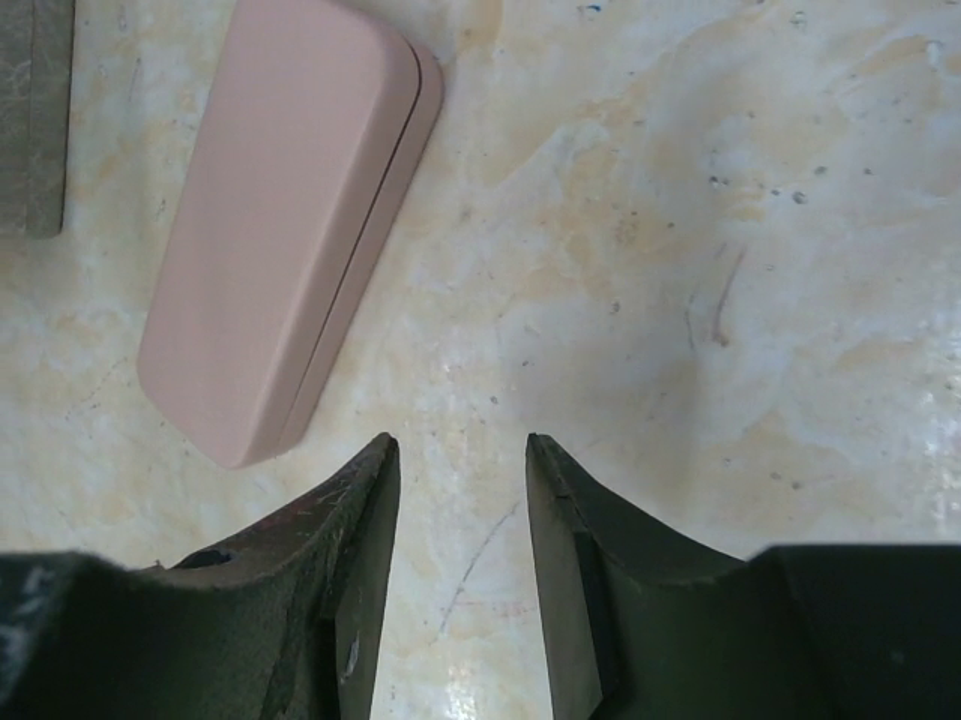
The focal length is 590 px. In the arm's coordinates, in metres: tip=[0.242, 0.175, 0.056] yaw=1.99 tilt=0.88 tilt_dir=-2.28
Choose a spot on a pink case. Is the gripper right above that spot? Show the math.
Pink case: pixel (325, 101)
Spot straight below the gripper: (533, 415)
Error right in the image ≈ -0.053 m
Error up in the image ≈ 0.093 m
Image right, in the arm's axes = (cos(yaw), sin(yaw)) = (cos(1.99), sin(1.99)) = (-0.407, 0.913)
Image up, in the arm's axes = (-sin(yaw), cos(yaw)) = (-0.913, -0.407)
Move = error right × image right + error up × image up = -0.053 × (-0.407, 0.913) + 0.093 × (-0.913, -0.407) = (-0.063, -0.086) m
Target = tip + move = (0.242, 0.175) + (-0.063, -0.086) = (0.179, 0.089) m
Distance to move = √((-0.063)² + (-0.086)²) = 0.107 m
Lined up (within 0.02 m)? 0.107 ≥ 0.02, so no
